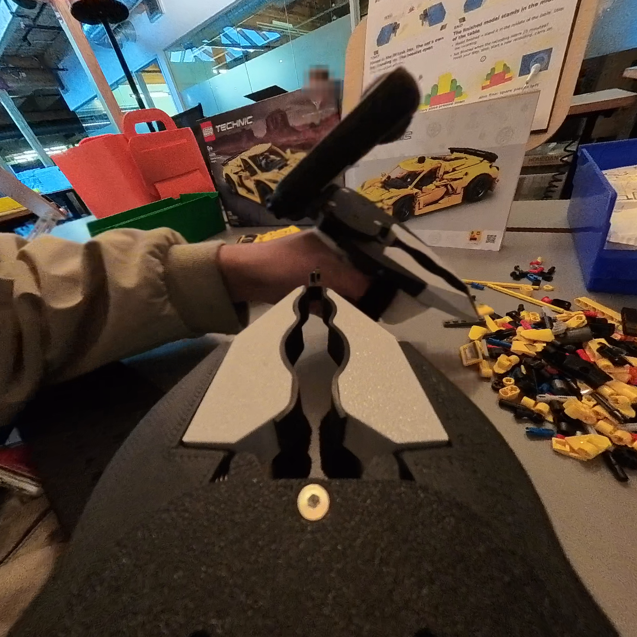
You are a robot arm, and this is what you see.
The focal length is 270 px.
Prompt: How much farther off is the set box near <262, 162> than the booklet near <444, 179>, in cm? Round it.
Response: 23

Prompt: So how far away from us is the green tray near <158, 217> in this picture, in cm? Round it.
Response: 63

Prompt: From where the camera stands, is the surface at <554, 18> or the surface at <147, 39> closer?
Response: surface at <554, 18>

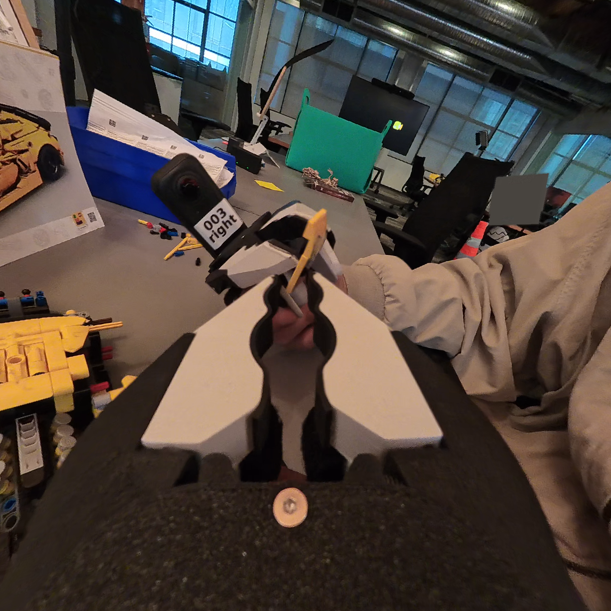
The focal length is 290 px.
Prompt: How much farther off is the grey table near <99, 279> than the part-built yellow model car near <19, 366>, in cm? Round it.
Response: 18

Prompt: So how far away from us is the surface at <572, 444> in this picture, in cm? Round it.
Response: 27

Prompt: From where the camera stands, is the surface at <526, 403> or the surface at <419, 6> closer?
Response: surface at <526, 403>

